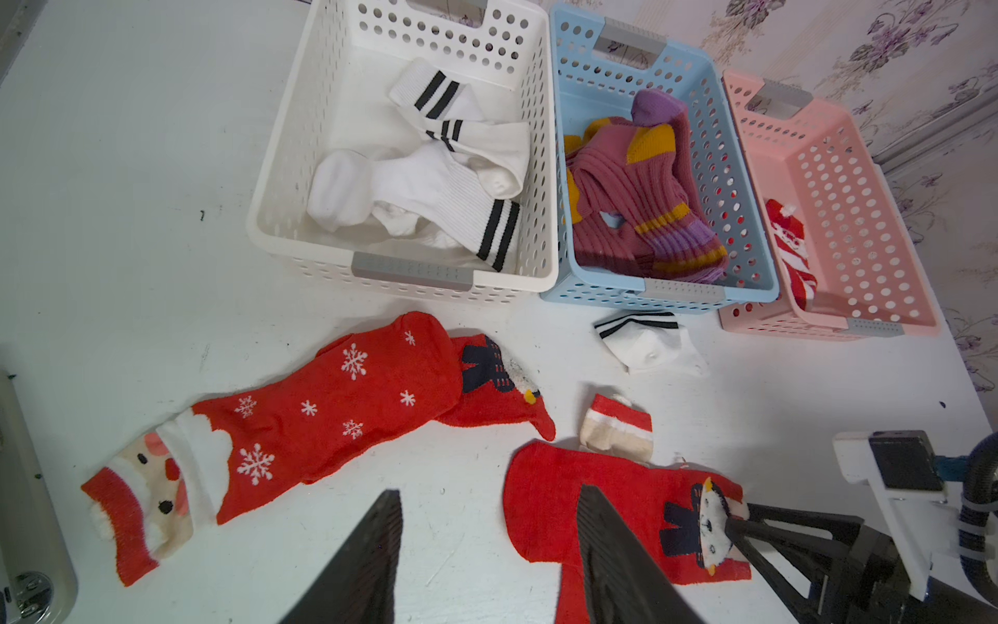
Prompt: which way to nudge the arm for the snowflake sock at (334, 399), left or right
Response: left

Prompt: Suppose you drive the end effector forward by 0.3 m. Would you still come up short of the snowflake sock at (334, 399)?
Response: no

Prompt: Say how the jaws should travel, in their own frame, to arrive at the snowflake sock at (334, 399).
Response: 0.116 m left, 0.085 m down, 0.139 m forward

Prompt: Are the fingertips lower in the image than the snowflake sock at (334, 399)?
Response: yes

